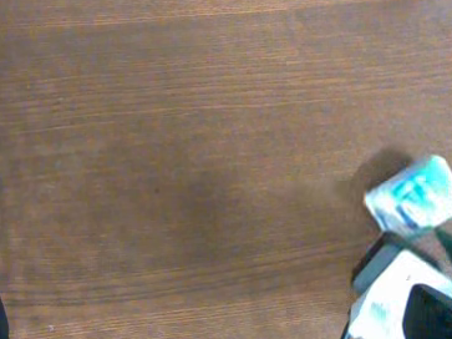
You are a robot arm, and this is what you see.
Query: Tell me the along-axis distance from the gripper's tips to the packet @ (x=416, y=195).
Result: 23.0 centimetres
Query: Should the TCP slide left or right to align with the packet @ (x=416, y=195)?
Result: right
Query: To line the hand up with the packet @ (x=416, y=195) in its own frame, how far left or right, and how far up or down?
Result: right by 17.9 centimetres; down by 10.2 centimetres
